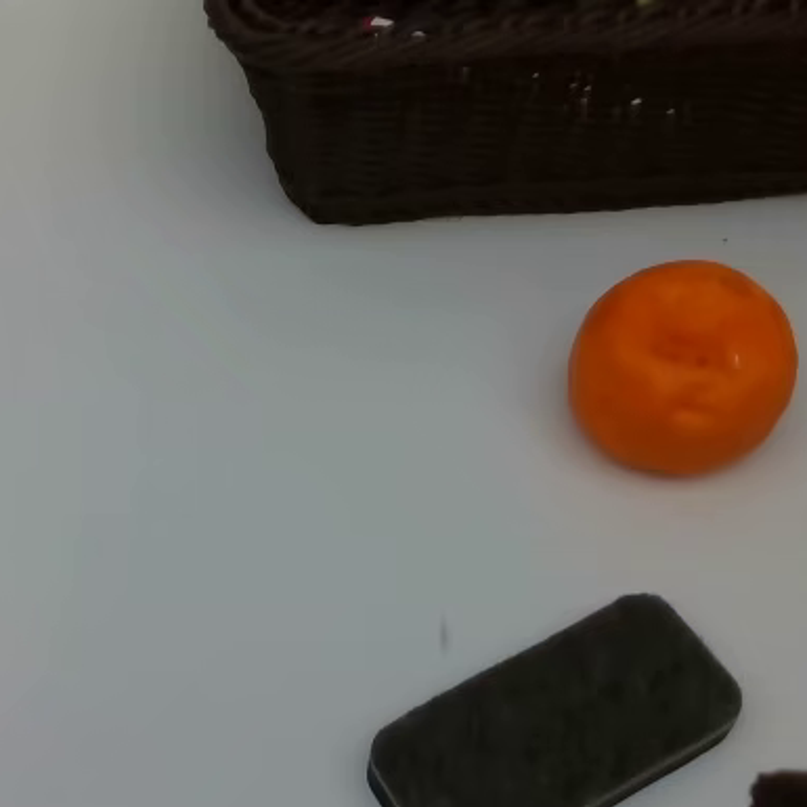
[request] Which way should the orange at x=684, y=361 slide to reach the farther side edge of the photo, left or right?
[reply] left
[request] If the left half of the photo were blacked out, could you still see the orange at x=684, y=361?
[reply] yes
